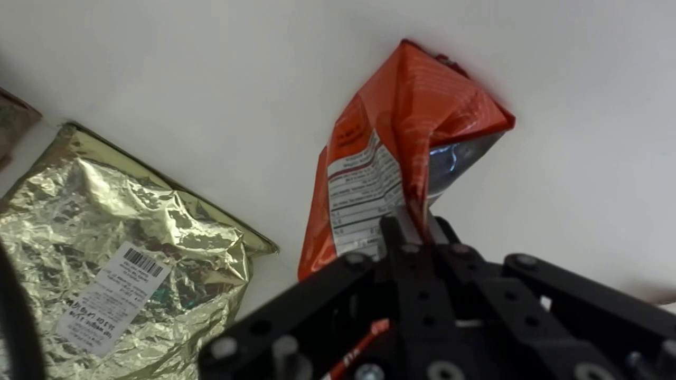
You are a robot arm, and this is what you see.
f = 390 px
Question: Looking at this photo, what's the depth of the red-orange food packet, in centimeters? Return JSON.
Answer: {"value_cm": 18.6}

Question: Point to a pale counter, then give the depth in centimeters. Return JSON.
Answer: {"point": [211, 63], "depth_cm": 25.5}

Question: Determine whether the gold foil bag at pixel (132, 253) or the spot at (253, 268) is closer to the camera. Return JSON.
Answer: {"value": "gold foil bag at pixel (132, 253)"}

